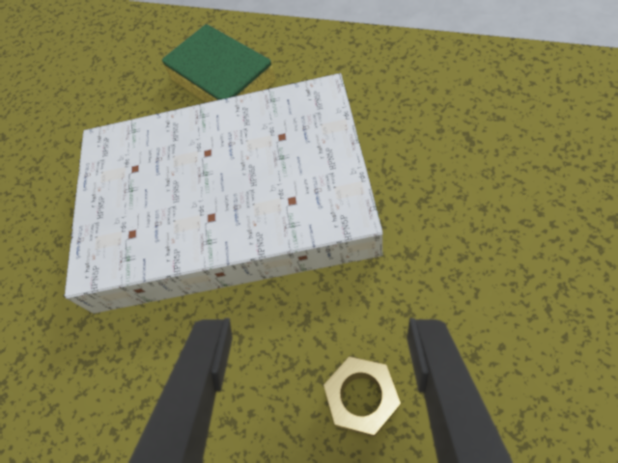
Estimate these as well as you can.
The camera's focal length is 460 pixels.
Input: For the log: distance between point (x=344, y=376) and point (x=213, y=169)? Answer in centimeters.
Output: 17cm
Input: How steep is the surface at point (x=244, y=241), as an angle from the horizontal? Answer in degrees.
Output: 0 deg
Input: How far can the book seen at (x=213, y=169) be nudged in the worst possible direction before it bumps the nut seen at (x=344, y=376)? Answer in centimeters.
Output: 7cm
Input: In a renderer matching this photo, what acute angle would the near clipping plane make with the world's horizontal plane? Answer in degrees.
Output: 29 deg
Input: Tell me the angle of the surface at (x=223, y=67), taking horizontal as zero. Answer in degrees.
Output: 0 deg
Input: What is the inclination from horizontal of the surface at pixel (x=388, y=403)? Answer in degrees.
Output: 0 deg
